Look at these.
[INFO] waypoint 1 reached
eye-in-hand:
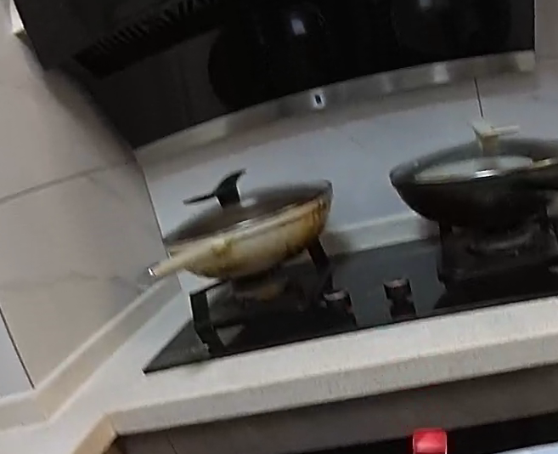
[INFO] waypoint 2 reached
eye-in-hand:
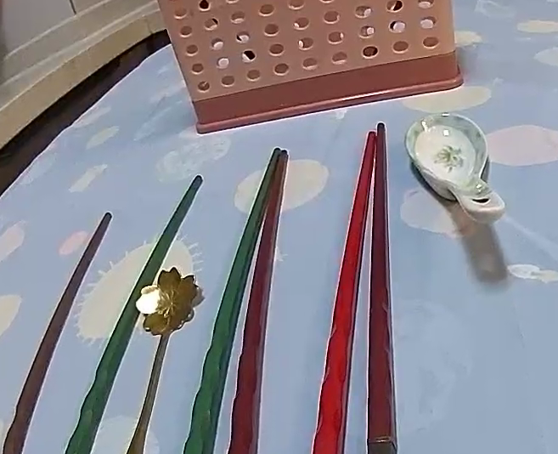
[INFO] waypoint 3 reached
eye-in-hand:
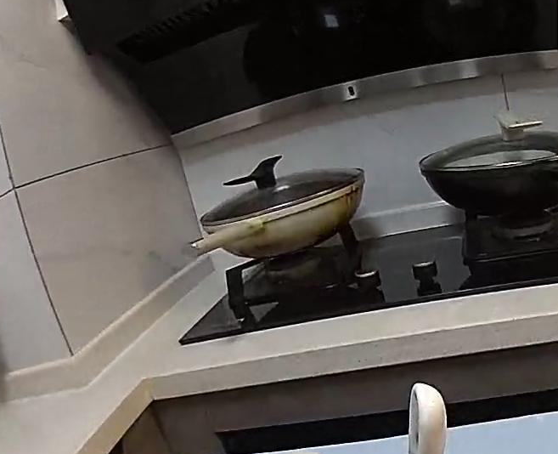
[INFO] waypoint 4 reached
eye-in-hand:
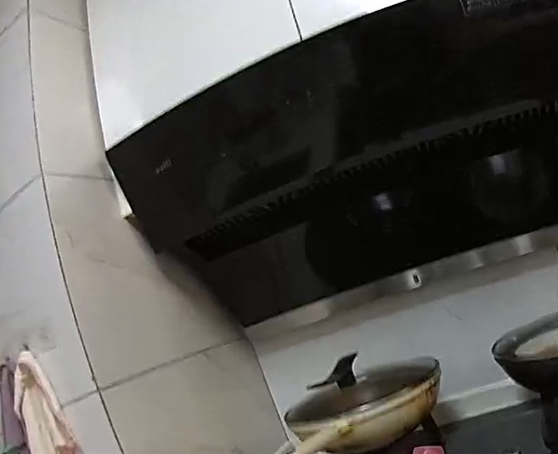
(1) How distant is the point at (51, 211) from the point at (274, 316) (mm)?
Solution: The distance is about 604 millimetres.
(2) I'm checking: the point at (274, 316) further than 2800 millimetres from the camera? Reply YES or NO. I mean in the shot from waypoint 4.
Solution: NO.
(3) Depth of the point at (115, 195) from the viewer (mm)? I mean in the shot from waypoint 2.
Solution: Approximately 332 millimetres.
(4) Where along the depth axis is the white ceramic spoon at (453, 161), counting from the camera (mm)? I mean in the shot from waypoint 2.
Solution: It's about 233 millimetres away.
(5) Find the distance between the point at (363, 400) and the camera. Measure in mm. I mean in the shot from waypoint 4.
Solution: That's 872 millimetres.
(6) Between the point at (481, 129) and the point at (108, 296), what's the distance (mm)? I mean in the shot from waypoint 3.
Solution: Best guess: 850 millimetres.
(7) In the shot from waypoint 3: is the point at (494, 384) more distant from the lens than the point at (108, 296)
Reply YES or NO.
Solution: NO.
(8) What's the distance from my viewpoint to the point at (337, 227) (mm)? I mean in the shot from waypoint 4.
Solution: Somewhere near 1116 millimetres.
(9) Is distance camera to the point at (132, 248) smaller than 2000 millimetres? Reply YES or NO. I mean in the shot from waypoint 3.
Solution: YES.
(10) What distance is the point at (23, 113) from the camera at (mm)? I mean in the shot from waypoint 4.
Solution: 938 millimetres.
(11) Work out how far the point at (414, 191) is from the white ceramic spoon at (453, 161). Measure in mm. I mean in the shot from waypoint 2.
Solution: Approximately 25 millimetres.
